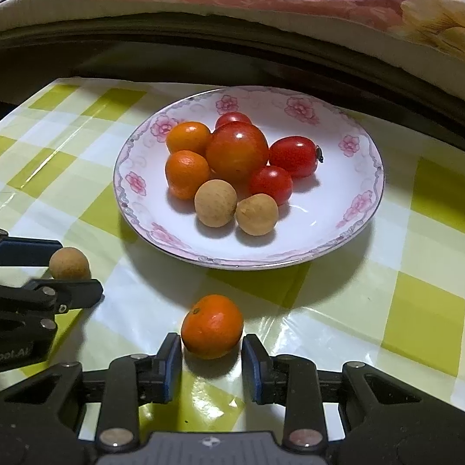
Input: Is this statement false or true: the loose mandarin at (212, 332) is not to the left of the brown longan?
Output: true
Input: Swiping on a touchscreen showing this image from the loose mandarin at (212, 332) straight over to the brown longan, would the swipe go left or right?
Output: left
